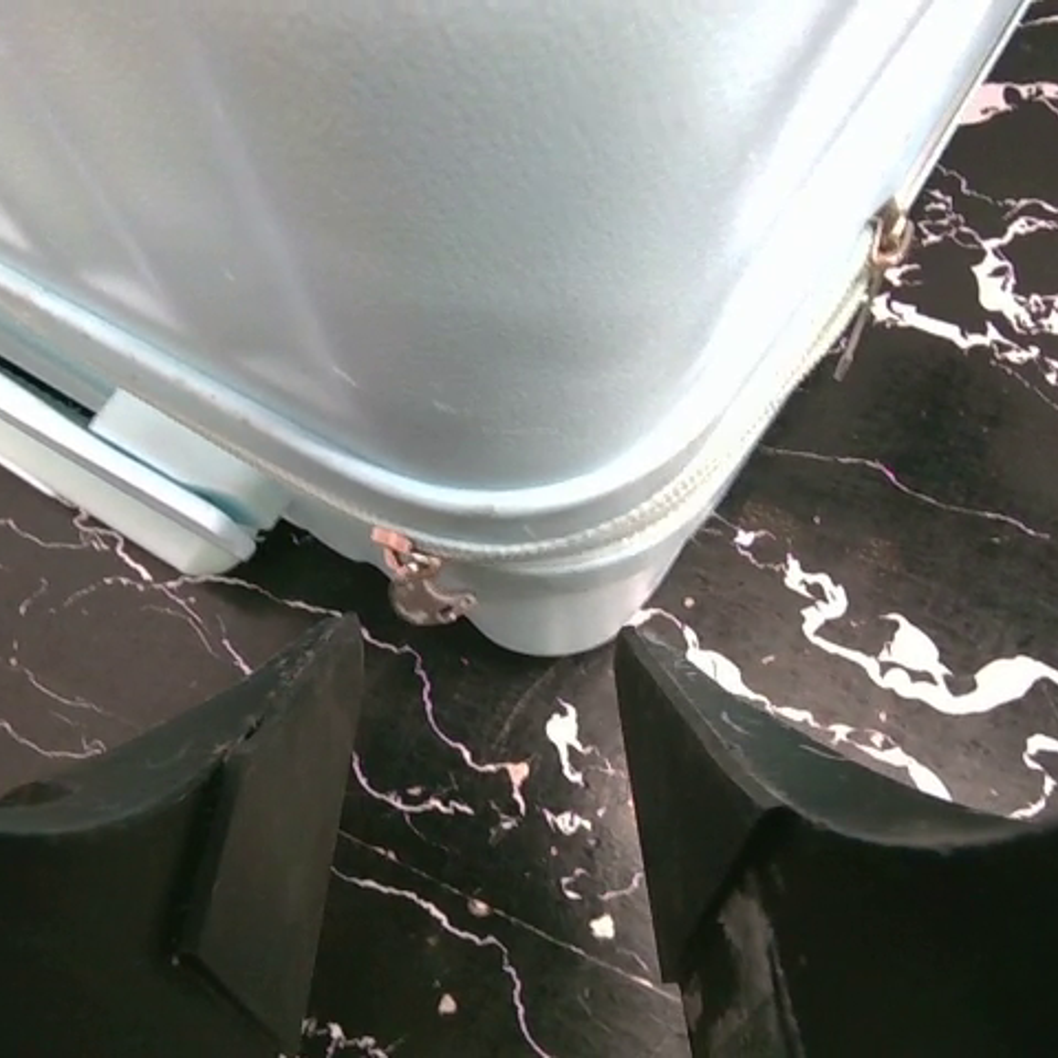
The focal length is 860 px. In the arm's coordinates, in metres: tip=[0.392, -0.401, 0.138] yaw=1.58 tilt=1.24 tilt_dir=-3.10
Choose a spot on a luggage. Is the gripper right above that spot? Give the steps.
Luggage: at (457, 287)
Spot straight below the gripper: (524, 746)
Error right in the image ≈ 0.004 m
Error up in the image ≈ 0.019 m
Image right, in the arm's axes = (cos(yaw), sin(yaw)) = (cos(1.58), sin(1.58)) = (-0.009, 1.000)
Image up, in the arm's axes = (-sin(yaw), cos(yaw)) = (-1.000, -0.009)
Move = error right · image right + error up · image up = 0.004 · (-0.009, 1.000) + 0.019 · (-1.000, -0.009) = (-0.019, 0.004) m
Target = tip + move = (0.392, -0.401) + (-0.019, 0.004) = (0.373, -0.397) m
Distance to move = √((-0.019)² + 0.004²) = 0.019 m
Lined up (within 0.02 m)? 0.019 < 0.02, so yes
